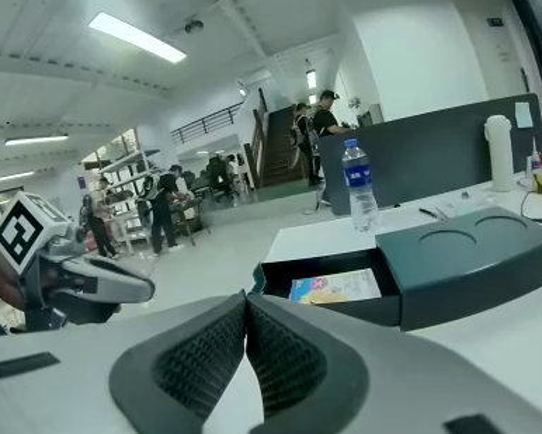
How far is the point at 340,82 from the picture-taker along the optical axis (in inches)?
141.68

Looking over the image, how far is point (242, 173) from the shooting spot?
4.030m

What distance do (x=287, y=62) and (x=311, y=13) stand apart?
144.9 centimetres

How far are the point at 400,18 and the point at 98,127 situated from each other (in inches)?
210.44

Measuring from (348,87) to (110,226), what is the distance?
4861 mm

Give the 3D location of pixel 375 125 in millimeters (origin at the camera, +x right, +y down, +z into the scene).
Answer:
(289, -239, 517)

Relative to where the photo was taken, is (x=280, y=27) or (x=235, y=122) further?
(x=235, y=122)

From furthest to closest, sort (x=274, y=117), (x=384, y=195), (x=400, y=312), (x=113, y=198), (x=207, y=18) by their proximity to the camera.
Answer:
(x=274, y=117), (x=113, y=198), (x=207, y=18), (x=384, y=195), (x=400, y=312)

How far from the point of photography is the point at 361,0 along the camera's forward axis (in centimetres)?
166.9

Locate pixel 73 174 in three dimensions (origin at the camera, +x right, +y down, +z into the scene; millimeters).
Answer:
(-4280, -785, 3441)

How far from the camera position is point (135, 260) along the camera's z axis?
2986 mm

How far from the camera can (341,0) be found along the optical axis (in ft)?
5.762

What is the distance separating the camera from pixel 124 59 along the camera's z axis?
76.11 inches

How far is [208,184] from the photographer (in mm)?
3802

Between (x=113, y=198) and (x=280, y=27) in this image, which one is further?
(x=113, y=198)

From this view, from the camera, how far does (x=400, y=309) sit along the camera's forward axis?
226 mm

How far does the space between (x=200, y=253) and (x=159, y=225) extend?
0.886 meters

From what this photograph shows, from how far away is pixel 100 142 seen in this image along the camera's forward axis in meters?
3.385

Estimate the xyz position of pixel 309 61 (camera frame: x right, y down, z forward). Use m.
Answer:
(0.854, -3.111, 3.594)

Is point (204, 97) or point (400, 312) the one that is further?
point (204, 97)

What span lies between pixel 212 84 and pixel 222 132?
0.899 m

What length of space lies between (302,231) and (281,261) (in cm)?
26.5

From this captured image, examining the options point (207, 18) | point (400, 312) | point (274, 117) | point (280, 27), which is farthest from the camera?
point (274, 117)
